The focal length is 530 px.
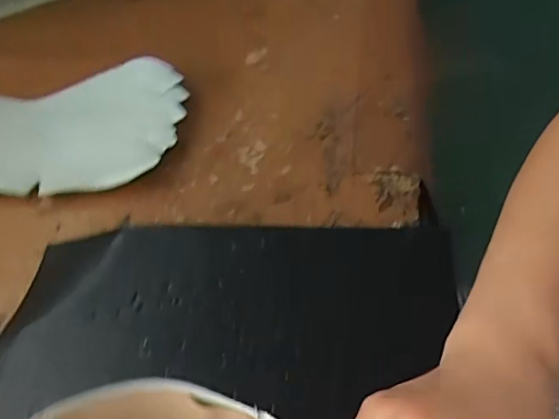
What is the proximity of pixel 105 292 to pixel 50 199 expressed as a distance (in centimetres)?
13.6

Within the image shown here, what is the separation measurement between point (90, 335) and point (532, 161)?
315 mm

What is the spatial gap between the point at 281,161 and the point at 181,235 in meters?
0.125

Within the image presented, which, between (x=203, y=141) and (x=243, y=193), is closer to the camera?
(x=243, y=193)

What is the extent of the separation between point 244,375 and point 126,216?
0.630 feet

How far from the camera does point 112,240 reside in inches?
16.54

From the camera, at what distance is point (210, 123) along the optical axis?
0.522 m

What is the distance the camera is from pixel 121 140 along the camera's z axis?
19.36 inches

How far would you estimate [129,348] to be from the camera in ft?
1.159

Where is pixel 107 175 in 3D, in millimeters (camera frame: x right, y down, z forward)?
(-148, -27, 482)

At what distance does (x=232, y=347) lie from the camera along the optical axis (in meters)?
0.347

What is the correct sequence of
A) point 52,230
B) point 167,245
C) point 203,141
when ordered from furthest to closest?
point 203,141 → point 52,230 → point 167,245

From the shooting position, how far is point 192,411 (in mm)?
273

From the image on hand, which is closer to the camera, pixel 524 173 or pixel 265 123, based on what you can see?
pixel 524 173

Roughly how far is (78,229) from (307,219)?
19.2 cm

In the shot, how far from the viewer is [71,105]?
0.502m

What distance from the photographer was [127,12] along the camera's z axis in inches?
28.58

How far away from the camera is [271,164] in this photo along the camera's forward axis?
0.481 metres

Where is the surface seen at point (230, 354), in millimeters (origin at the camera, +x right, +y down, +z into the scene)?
(-32, 96, 342)

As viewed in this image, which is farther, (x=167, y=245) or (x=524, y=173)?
(x=167, y=245)

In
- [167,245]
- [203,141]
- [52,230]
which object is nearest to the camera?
[167,245]

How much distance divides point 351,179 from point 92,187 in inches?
8.92

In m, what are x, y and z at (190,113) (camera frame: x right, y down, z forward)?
(-0.082, -0.087, 0.520)
